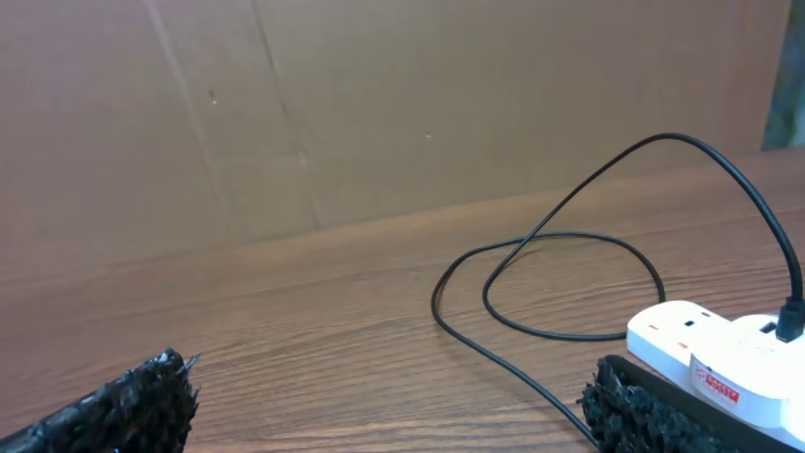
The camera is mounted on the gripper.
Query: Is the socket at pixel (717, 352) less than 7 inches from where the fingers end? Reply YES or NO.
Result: NO
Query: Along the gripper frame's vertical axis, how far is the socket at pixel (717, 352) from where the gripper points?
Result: 3.9 inches down
